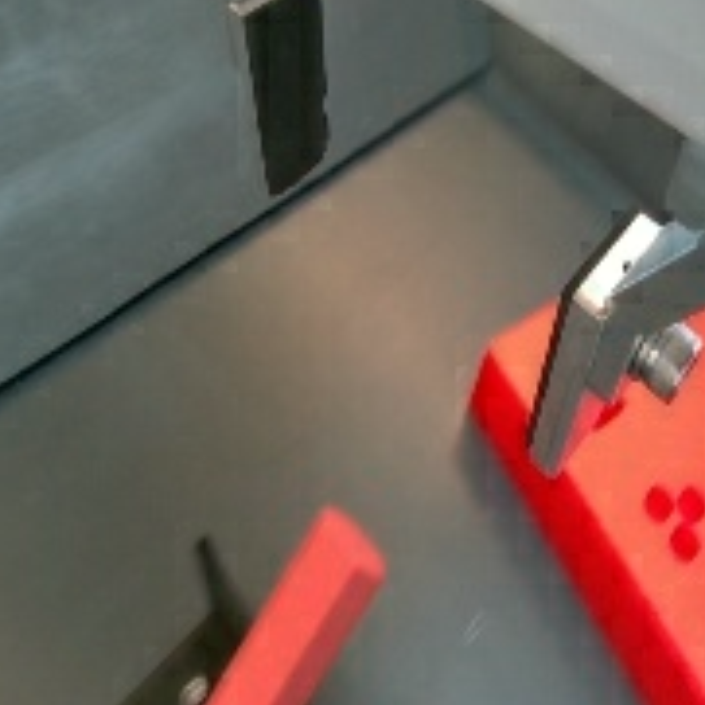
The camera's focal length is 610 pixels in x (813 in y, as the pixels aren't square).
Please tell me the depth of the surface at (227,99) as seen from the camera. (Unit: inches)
17.5 inches

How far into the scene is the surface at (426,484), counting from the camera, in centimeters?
37.6 centimeters

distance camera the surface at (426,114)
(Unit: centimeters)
53.8 centimeters

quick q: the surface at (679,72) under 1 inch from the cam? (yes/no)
no

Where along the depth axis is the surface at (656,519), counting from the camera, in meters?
0.334 meters

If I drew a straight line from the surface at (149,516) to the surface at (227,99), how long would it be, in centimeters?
22.8 centimeters

